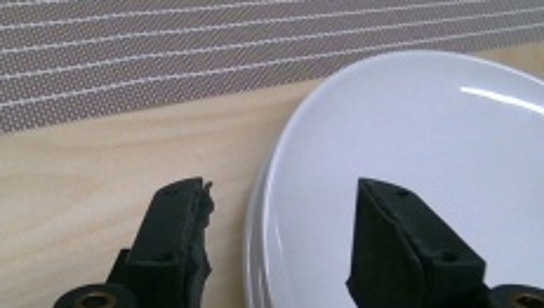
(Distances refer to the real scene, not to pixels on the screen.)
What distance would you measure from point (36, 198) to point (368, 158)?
122mm

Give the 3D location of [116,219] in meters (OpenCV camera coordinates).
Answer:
(-0.052, 0.022, 0.165)

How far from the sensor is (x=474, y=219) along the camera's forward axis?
21.6 cm

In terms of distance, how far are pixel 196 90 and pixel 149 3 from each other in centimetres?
5.3

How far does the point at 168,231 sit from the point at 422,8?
0.881 ft

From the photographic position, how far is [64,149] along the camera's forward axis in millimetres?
175

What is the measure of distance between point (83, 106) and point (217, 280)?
8.2cm

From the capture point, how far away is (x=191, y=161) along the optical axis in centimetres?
19.0

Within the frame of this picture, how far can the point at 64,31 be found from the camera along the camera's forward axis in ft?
0.678

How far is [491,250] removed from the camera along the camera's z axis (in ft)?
0.692

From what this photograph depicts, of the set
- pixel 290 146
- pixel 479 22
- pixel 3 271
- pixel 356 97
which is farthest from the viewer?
pixel 479 22

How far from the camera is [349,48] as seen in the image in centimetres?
26.3

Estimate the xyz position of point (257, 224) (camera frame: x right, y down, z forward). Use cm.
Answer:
(-0.5, 2.2, 15.6)

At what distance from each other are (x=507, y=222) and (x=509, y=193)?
0.044 ft

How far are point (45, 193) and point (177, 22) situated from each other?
0.105m

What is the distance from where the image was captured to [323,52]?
0.254m

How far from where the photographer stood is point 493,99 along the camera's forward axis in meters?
0.235

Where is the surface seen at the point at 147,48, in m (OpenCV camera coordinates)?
(-0.053, -0.044, 0.216)

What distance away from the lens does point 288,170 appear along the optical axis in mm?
175

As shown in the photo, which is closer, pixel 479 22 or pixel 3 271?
pixel 3 271

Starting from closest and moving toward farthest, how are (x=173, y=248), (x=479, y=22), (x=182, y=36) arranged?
(x=173, y=248)
(x=182, y=36)
(x=479, y=22)

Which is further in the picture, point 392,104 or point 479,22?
point 479,22

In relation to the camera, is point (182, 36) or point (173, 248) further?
point (182, 36)
